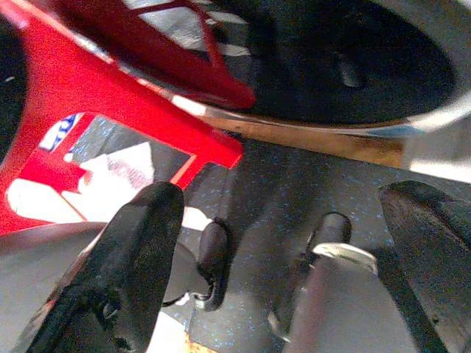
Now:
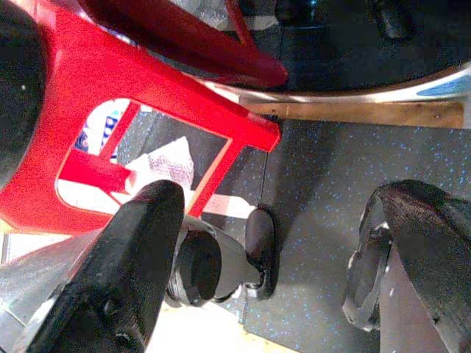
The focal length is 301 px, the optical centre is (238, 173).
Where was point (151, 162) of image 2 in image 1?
[110, 163]
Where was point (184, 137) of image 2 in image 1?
[146, 143]
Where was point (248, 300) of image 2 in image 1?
[195, 310]
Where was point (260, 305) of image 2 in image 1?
[207, 316]
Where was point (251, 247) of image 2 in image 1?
[203, 259]
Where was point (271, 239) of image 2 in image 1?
[223, 253]
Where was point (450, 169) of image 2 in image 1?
hidden
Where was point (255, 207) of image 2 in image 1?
[211, 220]
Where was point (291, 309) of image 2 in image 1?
[236, 321]
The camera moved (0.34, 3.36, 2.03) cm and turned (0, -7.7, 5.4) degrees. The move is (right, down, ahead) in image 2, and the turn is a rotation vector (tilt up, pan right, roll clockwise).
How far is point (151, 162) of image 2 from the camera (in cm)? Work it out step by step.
Match in image 1: (110, 163)
Lens distortion: small
Without the rotation = (110, 163) rotated by (0, 7.7, -5.4) degrees = (155, 173)
Shift in y = 173 - 162 = 11 px
Pixels from centre = 173 - 173 = 0 px
Depth = (focal length * move down - pixels from centre * move ahead) / shift = (301 * 3.36 - 0 * 2.03) / 11 = (1011.36 - 0) / 11 = 1011.36 / 11 = 91.9 cm
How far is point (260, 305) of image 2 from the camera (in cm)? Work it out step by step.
Match in image 1: (207, 316)
Lens distortion: small
Without the rotation = (207, 316) rotated by (0, 7.7, -5.4) degrees = (261, 316)
Shift in y = 316 - 305 = 11 px
Pixels from centre = 316 - 173 = 143 px
Depth = (focal length * move down - pixels from centre * move ahead) / shift = (301 * 3.36 - 143 * 2.03) / 11 = (1011.36 - 290.29) / 11 = 721.07 / 11 = 65.6 cm
